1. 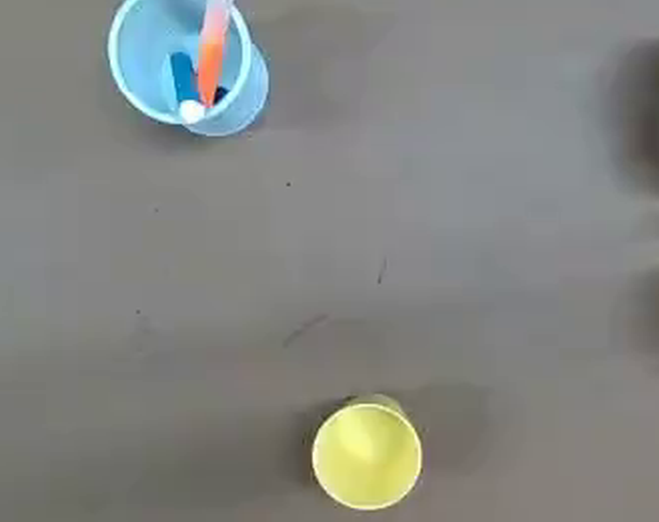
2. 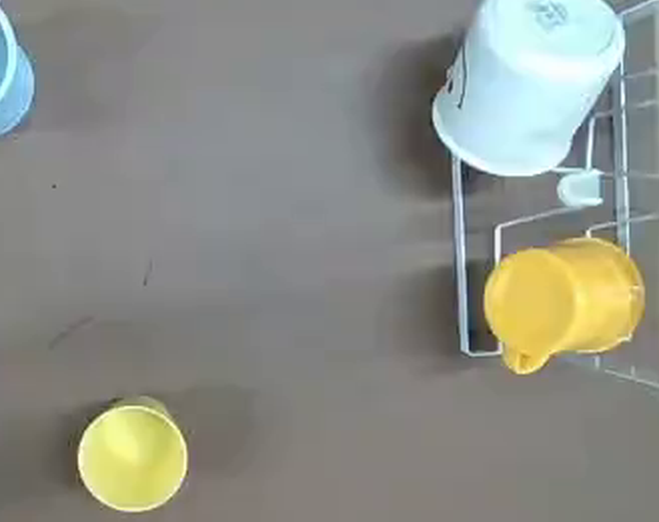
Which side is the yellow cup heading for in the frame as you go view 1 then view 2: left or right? left
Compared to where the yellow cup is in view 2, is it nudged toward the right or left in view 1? right
